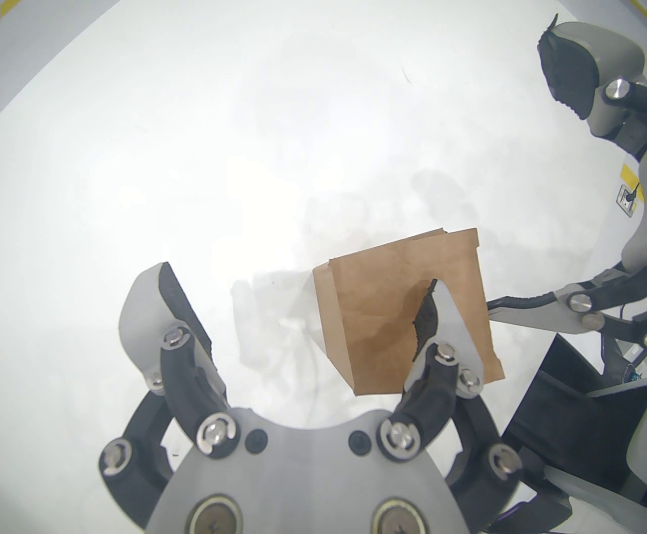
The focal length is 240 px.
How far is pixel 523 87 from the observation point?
274mm

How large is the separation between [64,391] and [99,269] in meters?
0.11

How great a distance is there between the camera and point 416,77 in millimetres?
254

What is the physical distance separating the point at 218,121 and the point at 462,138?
254 mm

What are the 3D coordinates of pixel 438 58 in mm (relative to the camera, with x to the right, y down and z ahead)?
(149, -245, 261)

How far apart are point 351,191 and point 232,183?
0.368 ft

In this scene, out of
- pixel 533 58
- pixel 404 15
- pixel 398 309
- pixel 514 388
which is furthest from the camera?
pixel 533 58

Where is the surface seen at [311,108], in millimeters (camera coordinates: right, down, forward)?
(2, -161, 235)

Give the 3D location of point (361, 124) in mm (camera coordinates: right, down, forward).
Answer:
(53, -149, 240)

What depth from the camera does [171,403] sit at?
70mm

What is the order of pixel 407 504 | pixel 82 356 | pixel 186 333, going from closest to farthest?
pixel 407 504, pixel 186 333, pixel 82 356

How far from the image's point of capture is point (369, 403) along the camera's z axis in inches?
8.60

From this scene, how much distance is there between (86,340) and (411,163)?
340 millimetres

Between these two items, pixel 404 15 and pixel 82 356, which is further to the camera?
pixel 404 15

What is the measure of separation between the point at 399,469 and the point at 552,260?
333 mm

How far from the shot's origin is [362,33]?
0.25 m

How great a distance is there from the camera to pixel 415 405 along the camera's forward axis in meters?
0.07

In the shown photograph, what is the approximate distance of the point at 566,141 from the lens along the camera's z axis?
0.902 ft

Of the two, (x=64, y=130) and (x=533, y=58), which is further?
(x=533, y=58)

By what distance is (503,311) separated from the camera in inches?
4.92

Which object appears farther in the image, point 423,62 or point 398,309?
point 423,62

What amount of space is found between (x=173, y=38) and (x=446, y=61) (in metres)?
0.30

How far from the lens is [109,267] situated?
0.655 ft
